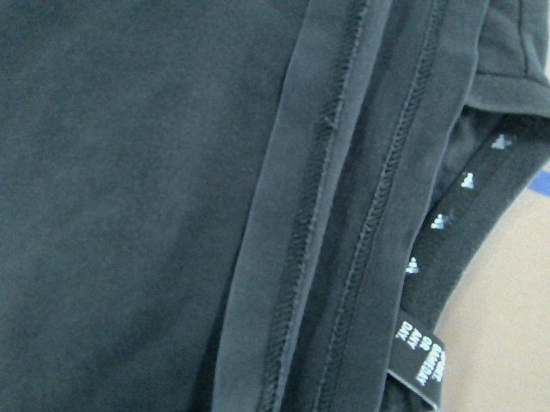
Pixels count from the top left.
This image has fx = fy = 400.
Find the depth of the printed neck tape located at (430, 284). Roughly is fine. 0.15 m
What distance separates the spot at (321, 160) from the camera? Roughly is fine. 0.14 m
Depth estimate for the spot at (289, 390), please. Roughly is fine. 0.14 m
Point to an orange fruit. I don't see an orange fruit.
